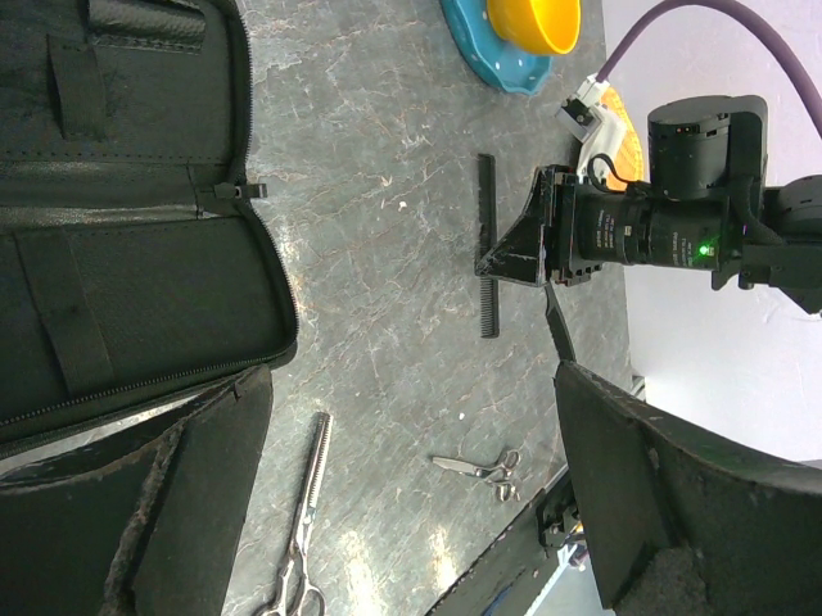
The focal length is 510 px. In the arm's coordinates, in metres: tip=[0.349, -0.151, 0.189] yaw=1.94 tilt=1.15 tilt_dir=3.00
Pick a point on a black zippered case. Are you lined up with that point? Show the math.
Black zippered case: pixel (144, 282)
Going straight down, the gripper lands at: (189, 356)
Error right in the image ≈ -0.020 m
Error up in the image ≈ 0.037 m
Image right, in the arm's axes = (cos(yaw), sin(yaw)) = (cos(1.94), sin(1.94)) = (-0.361, 0.933)
Image up, in the arm's axes = (-sin(yaw), cos(yaw)) = (-0.933, -0.361)
Move = error right × image right + error up × image up = -0.020 × (-0.361, 0.933) + 0.037 × (-0.933, -0.361) = (-0.027, -0.032) m
New position = tip + move = (0.349, -0.151) + (-0.027, -0.032) = (0.322, -0.183) m
Length of the move = √((-0.027)² + (-0.032)²) = 0.042 m
Lined up (within 0.02 m)? 0.042 ≥ 0.02, so no
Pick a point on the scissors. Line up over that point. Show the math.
Scissors: pixel (289, 561)
Going straight down, the gripper lands at: (189, 356)
Error right in the image ≈ 0.078 m
Error up in the image ≈ -0.139 m
Image right, in the arm's axes = (cos(yaw), sin(yaw)) = (cos(1.94), sin(1.94)) = (-0.361, 0.933)
Image up, in the arm's axes = (-sin(yaw), cos(yaw)) = (-0.933, -0.361)
Move = error right × image right + error up × image up = 0.078 × (-0.361, 0.933) + (-0.139) × (-0.933, -0.361) = (0.102, 0.123) m
New position = tip + move = (0.349, -0.151) + (0.102, 0.123) = (0.451, -0.028) m
Length of the move = √(0.102² + 0.123²) = 0.160 m
Lined up to begin with (within 0.02 m)? 0.160 ≥ 0.02, so no
